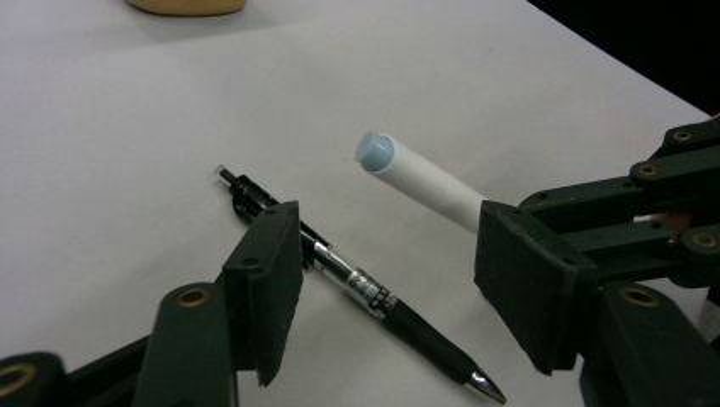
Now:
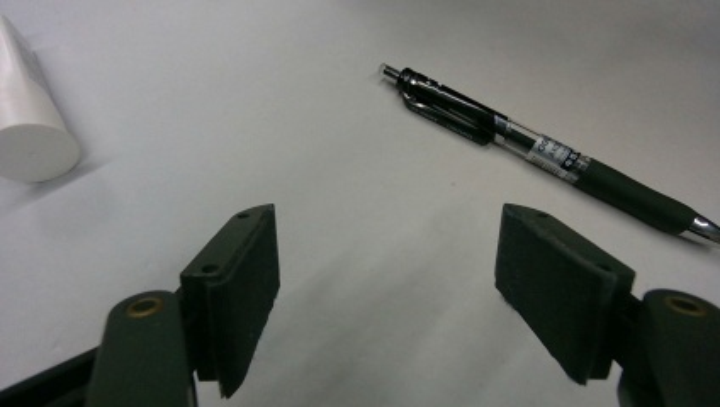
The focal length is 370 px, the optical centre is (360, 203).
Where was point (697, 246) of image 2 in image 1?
[477, 399]
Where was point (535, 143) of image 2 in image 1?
[350, 275]
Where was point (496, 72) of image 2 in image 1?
[342, 186]
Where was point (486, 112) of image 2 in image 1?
[309, 237]
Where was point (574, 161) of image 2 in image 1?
[382, 300]
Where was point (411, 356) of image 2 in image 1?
out of view
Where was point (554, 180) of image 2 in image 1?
[364, 315]
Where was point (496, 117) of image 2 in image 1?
[317, 243]
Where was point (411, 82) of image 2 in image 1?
[244, 190]
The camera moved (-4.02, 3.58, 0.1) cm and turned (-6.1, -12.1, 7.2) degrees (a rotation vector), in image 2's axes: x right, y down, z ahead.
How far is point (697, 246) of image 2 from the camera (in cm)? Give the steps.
Same point in image 1: (477, 399)
Lens distortion: small
With the camera's turn undone = (477, 399) rotated by (6.1, 12.1, -7.2) degrees = (585, 346)
Parallax in x = 585 - 697 = -112 px
Pixels from centre = 585 - 360 = 225 px
Depth = (focal length * move right - pixels from centre * move ahead) / parallax = (370 * (-4.02) - 225 * 0.1) / (-112) = (-1487.4 - 22.5) / (-112) = -1509.9 / (-112) = 13.5 cm
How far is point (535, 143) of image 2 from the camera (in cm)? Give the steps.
Same point in image 1: (350, 275)
Lens distortion: small
With the camera's turn undone = (350, 275) rotated by (6.1, 12.1, -7.2) degrees = (435, 231)
Parallax in x = 435 - 535 = -100 px
Pixels from centre = 435 - 360 = 75 px
Depth = (focal length * move right - pixels from centre * move ahead) / parallax = (370 * (-4.02) - 75 * 0.1) / (-100) = (-1487.4 - 7.5) / (-100) = -1494.9 / (-100) = 14.9 cm
